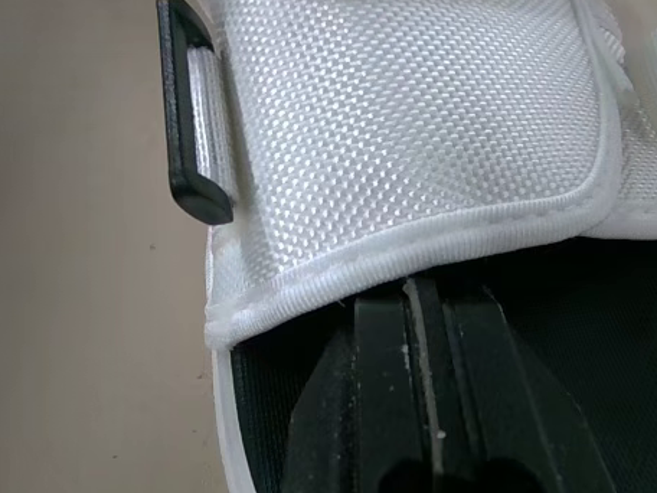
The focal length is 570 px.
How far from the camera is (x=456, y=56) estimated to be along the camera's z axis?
86 millimetres

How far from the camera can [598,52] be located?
0.303 feet

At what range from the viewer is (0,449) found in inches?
3.95

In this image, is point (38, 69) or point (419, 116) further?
point (38, 69)

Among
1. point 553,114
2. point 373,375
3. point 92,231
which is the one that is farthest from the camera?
point 92,231

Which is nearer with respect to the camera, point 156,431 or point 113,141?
point 156,431

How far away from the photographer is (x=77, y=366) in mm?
109

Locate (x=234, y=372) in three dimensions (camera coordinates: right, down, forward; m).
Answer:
(-0.016, 0.021, 0.095)

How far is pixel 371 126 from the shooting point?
0.09 metres

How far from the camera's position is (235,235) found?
0.09m

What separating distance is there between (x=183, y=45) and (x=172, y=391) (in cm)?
6.1

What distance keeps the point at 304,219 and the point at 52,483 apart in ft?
0.20

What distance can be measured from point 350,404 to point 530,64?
0.204 ft

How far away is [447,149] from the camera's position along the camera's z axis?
0.08 meters

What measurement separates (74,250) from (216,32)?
5.5 centimetres

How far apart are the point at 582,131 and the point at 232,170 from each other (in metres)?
0.06

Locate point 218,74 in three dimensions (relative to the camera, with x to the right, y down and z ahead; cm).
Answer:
(-1.9, -3.0, 9.8)

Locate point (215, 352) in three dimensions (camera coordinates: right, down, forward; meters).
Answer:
(-0.020, 0.018, 0.099)

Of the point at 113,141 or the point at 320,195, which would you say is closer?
the point at 320,195

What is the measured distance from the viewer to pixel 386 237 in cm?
8.0

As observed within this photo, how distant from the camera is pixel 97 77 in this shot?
0.491ft

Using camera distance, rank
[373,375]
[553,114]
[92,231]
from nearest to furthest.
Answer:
[373,375] → [553,114] → [92,231]
